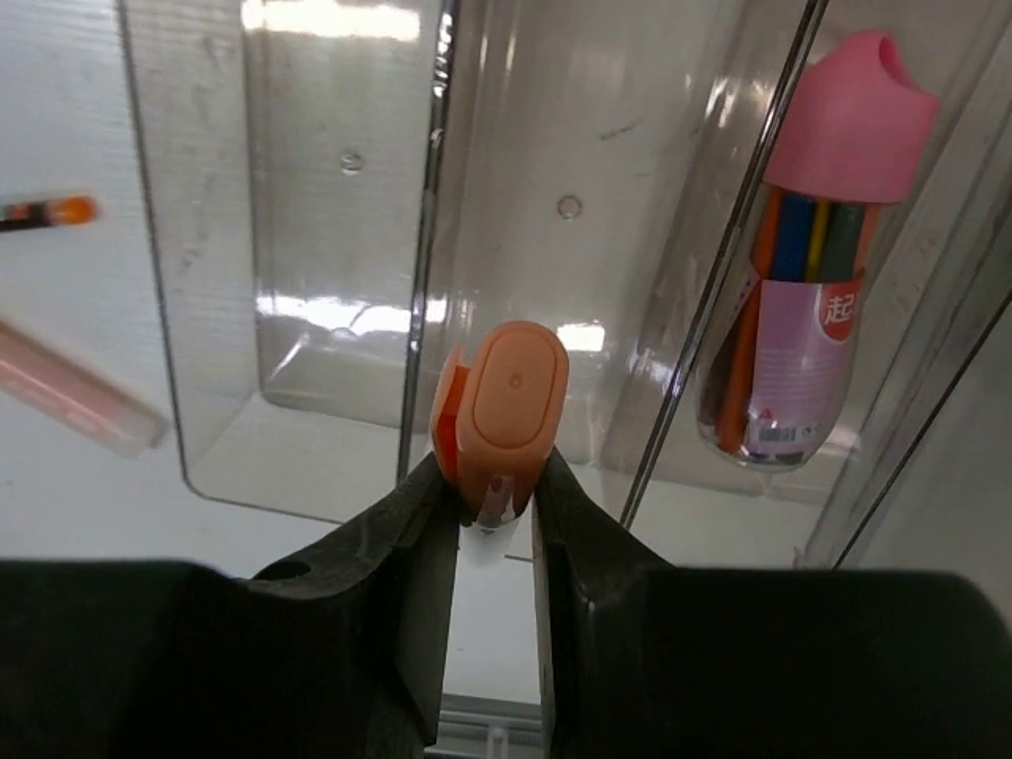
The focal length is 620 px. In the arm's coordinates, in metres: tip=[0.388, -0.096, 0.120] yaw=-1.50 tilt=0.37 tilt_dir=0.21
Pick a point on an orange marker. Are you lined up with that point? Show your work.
Orange marker: at (509, 388)
Going straight down, the gripper lands at: (495, 454)
Gap right in the image ≈ 0.005 m
Gap up in the image ≈ 0.031 m
Image right, in the arm's axes = (cos(yaw), sin(yaw)) = (cos(-1.50), sin(-1.50)) = (0.071, -0.997)
Image up, in the arm's axes = (-sin(yaw), cos(yaw)) = (0.997, 0.071)
Move = gap right × image right + gap up × image up = 0.005 × (0.071, -0.997) + 0.031 × (0.997, 0.071) = (0.031, -0.003) m
Target = tip + move = (0.388, -0.096) + (0.031, -0.003) = (0.419, -0.099) m
Distance to move = √(0.031² + (-0.003)²) = 0.031 m
Lined up (within 0.02 m)? 0.031 ≥ 0.02, so no
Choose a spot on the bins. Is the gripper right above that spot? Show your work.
Bins: at (285, 317)
Going straight down, the gripper lands at: (495, 454)
Gap right in the image ≈ -0.097 m
Gap up in the image ≈ -0.013 m, after correcting for the viewing angle (in raw pixels, the point is above the landing spot)
Image right, in the arm's axes = (cos(yaw), sin(yaw)) = (cos(-1.50), sin(-1.50)) = (0.071, -0.997)
Image up, in the arm's axes = (-sin(yaw), cos(yaw)) = (0.997, 0.071)
Move = gap right × image right + gap up × image up = -0.097 × (0.071, -0.997) + (-0.013) × (0.997, 0.071) = (-0.020, 0.096) m
Target = tip + move = (0.388, -0.096) + (-0.020, 0.096) = (0.368, 0.000) m
Distance to move = √((-0.020)² + 0.096²) = 0.098 m
Lined up (within 0.02 m)? 0.098 ≥ 0.02, so no
